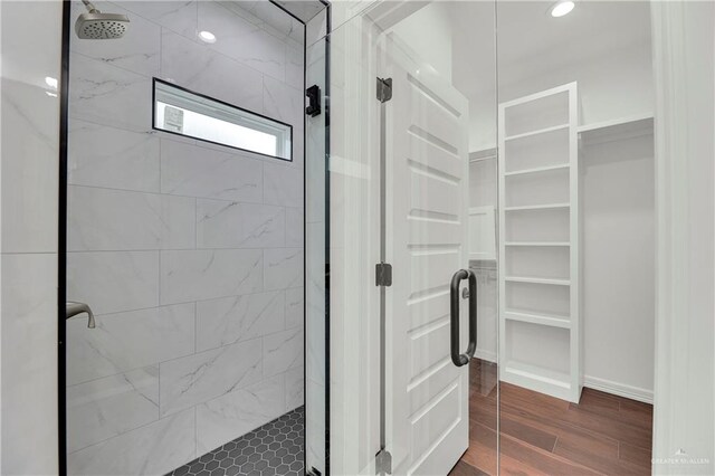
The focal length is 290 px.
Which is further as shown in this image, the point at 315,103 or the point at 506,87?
the point at 506,87

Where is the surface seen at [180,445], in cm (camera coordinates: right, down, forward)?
(-95, 111, 153)

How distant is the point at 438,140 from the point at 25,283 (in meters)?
1.39

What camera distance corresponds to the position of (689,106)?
56 centimetres

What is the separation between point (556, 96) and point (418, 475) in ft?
8.53

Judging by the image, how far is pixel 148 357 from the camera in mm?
1459

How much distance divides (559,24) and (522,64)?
0.90ft

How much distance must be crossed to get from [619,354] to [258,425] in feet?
8.20

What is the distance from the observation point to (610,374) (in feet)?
6.62

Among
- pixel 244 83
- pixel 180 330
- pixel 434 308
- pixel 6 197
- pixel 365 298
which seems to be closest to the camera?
pixel 6 197

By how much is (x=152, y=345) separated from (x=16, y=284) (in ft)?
3.40

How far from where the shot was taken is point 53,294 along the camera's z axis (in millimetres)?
654

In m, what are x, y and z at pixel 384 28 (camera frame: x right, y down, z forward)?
(0.11, -0.83, 1.13)

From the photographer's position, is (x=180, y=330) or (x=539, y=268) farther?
(x=539, y=268)

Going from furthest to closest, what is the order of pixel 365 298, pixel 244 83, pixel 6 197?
pixel 244 83 > pixel 365 298 > pixel 6 197

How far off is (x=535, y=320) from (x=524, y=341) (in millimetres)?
244

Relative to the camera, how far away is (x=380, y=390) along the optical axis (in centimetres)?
115

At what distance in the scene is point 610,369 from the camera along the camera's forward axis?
202 cm

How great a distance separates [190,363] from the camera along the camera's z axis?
5.26 feet

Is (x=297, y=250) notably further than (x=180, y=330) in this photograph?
Yes

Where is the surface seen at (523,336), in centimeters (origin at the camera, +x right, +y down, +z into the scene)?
(136, 81, 235)

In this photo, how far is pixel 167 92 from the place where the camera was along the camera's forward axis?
155 cm

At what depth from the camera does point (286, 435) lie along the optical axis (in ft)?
5.90
